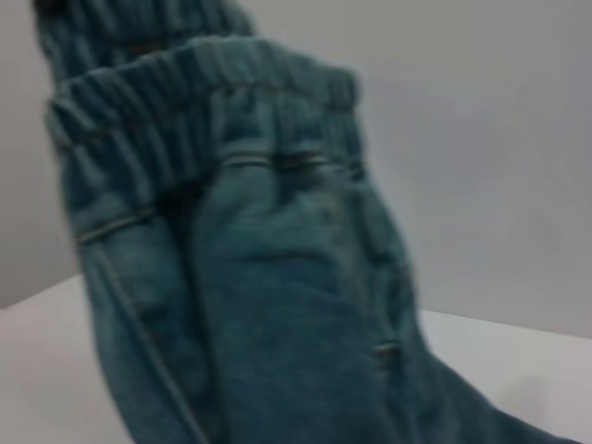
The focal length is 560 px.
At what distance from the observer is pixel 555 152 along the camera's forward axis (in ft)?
1.097

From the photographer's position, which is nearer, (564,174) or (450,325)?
(564,174)

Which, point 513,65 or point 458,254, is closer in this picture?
point 513,65

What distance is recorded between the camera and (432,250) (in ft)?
1.365

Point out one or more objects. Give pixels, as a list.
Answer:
- waist (193, 83)
- hanging denim (277, 325)

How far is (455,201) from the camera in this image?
0.387 m

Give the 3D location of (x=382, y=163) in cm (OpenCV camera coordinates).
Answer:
(5.8, -4.4, 40.6)

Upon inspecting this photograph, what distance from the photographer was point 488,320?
0.416m

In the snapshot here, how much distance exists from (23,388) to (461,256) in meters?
0.368

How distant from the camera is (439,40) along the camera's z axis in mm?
346

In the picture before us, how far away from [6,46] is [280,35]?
0.361 m

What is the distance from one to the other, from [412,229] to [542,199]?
9.7 cm

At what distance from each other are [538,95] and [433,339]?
18.4cm

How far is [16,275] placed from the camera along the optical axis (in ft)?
2.534

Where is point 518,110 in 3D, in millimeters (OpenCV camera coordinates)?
(129, -67, 337)

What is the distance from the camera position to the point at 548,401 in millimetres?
329

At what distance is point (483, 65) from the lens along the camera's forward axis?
1.106 feet
